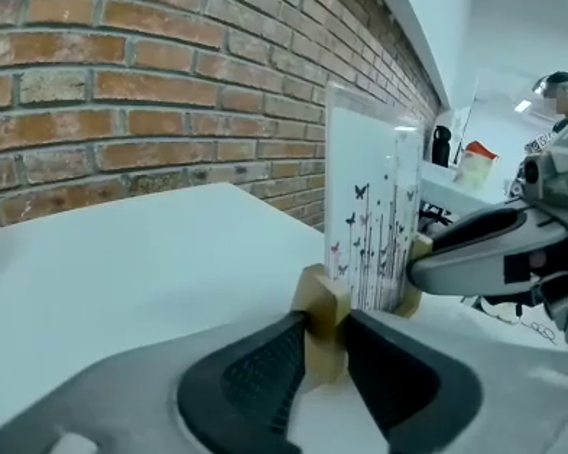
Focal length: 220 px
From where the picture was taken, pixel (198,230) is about 10.3 in away.
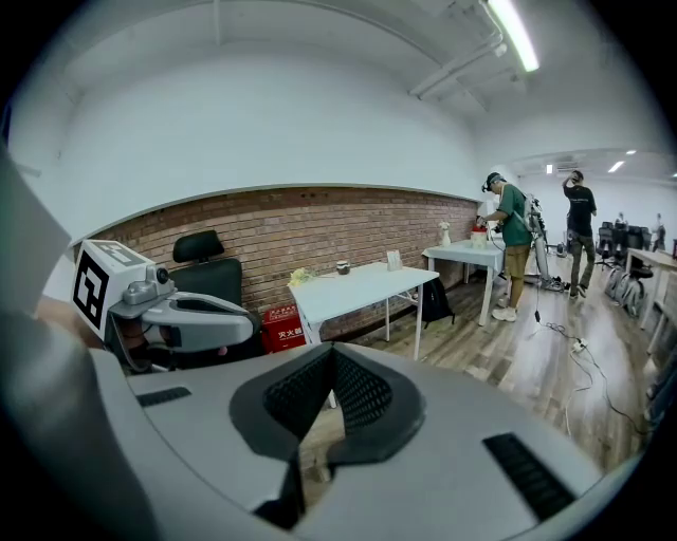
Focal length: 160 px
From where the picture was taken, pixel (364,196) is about 54.5 in away.
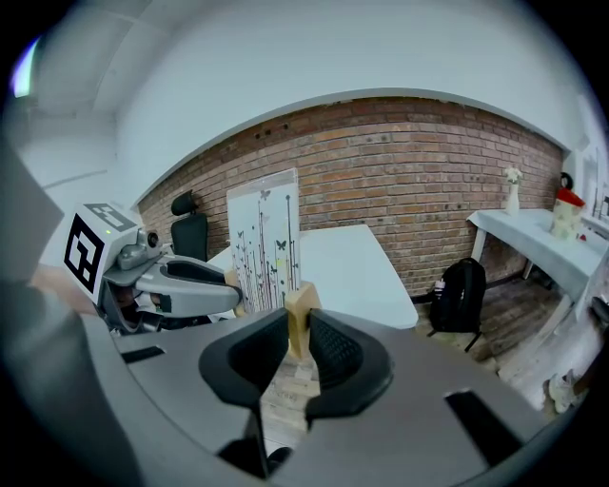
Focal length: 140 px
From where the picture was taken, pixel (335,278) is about 15.2 in away.
